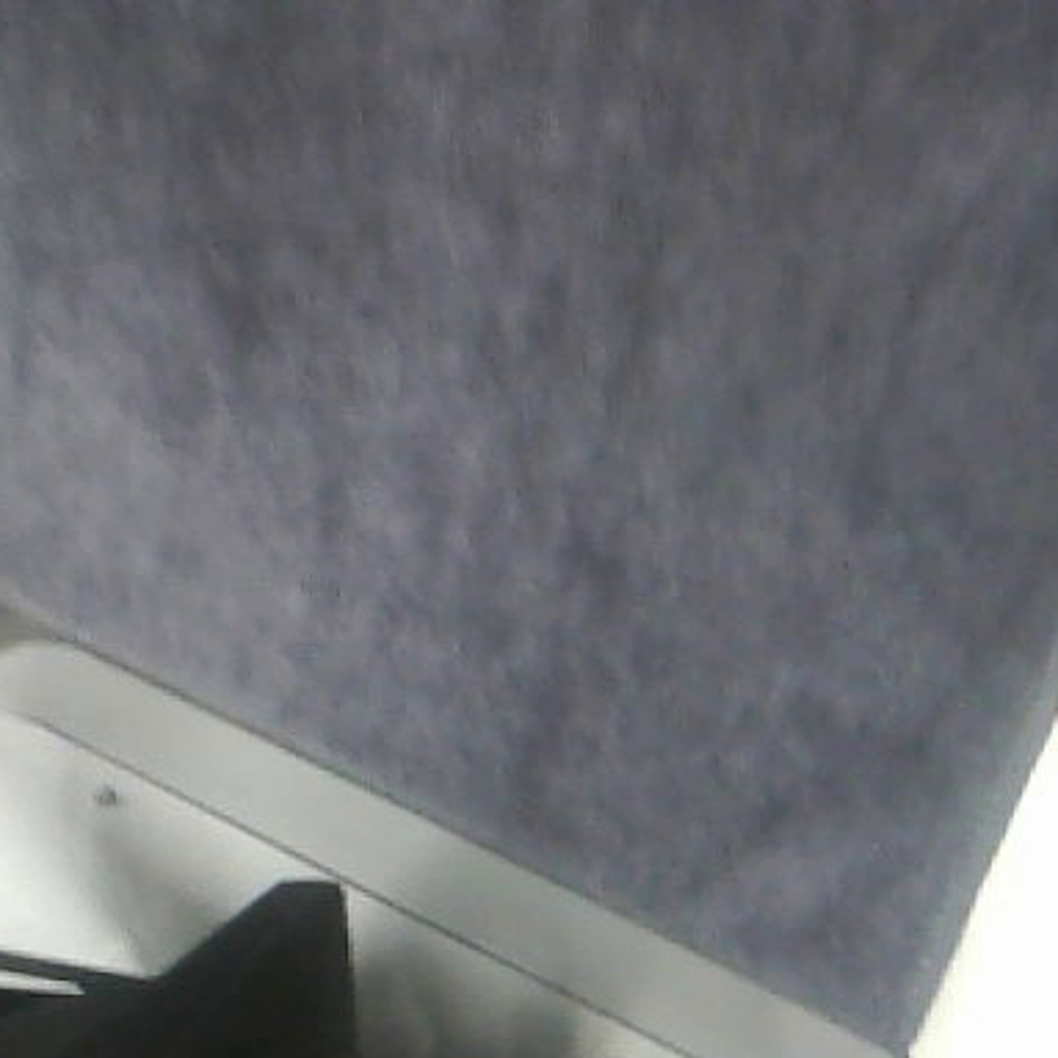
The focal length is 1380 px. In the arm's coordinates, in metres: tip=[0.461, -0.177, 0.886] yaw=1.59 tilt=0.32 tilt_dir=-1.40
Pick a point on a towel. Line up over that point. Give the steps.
Towel: at (526, 415)
Going straight down, the gripper lands at: (952, 494)
Gap right in the picture ≈ -0.081 m
Gap up in the picture ≈ 0.007 m
Picture right, in the arm's axes = (cos(yaw), sin(yaw)) = (cos(1.59), sin(1.59)) = (-0.019, 1.000)
Picture up, in the arm's axes = (-sin(yaw), cos(yaw)) = (-1.000, -0.019)
Move = gap right * picture right + gap up * picture up = -0.081 * (-0.019, 1.000) + 0.007 * (-1.000, -0.019) = (-0.005, -0.081) m
Target = tip + move = (0.461, -0.177) + (-0.005, -0.081) = (0.456, -0.258) m
Length of the move = sqrt((-0.005)^2 + (-0.081)^2) = 0.081 m
Lined up already (within 0.02 m)? 0.081 >= 0.02, so no
